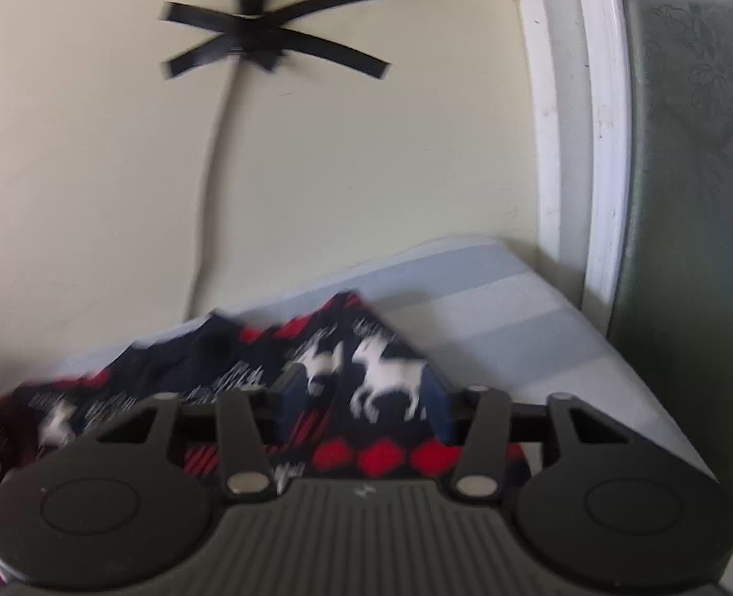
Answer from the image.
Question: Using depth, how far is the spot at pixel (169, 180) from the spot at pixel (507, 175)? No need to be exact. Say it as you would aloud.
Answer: thirty-four centimetres

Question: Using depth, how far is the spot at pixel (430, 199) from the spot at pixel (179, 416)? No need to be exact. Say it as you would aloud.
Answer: thirty-four centimetres

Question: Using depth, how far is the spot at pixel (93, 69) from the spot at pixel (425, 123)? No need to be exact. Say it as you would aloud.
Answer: thirty-three centimetres

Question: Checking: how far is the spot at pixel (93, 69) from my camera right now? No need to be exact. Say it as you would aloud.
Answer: twenty-four centimetres

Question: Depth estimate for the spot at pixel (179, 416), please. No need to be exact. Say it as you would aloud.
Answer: eight centimetres

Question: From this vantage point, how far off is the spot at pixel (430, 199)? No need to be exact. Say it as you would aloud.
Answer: thirty-seven centimetres

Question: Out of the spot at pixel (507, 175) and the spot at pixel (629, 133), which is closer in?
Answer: the spot at pixel (629, 133)

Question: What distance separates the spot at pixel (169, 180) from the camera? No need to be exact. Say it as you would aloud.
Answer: thirty-two centimetres

